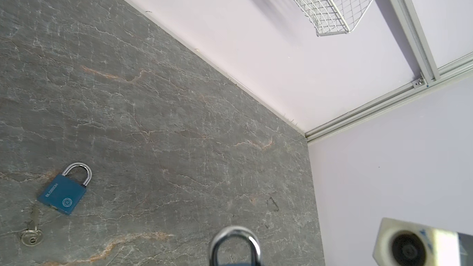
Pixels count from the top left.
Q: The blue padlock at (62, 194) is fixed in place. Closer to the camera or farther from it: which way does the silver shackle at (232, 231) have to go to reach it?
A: farther
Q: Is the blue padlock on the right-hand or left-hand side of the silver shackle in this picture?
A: left
